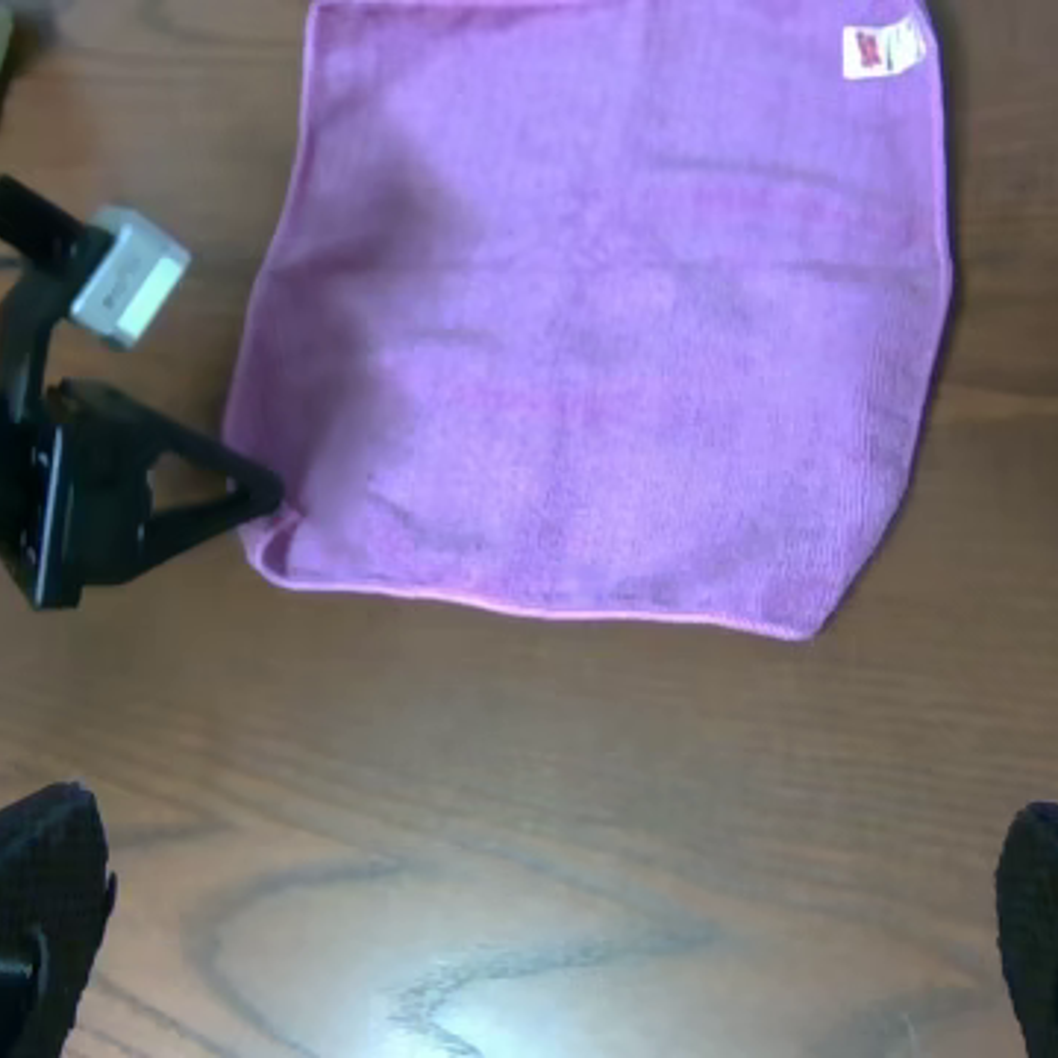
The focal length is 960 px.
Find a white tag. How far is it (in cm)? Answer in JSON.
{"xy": [886, 48], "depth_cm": 37.8}
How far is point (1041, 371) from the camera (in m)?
0.329
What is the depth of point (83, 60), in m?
0.560
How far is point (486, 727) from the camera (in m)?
0.355
